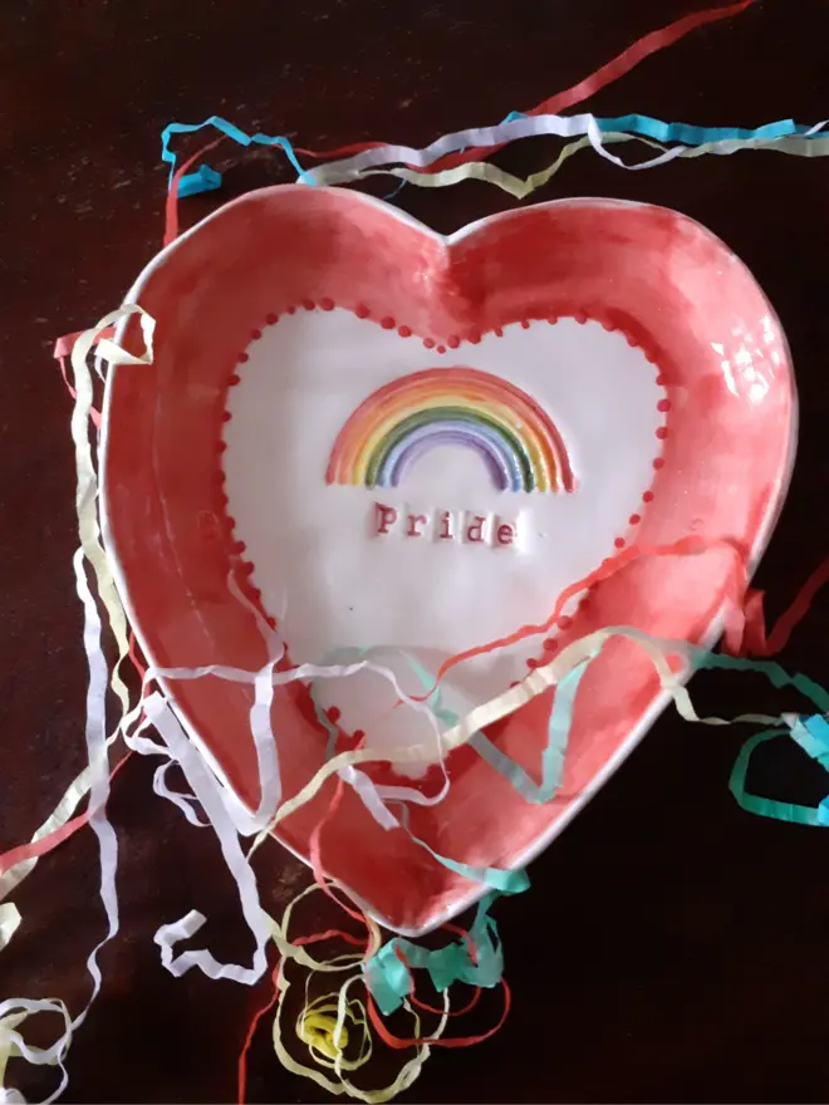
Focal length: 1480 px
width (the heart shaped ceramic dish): 180 mm
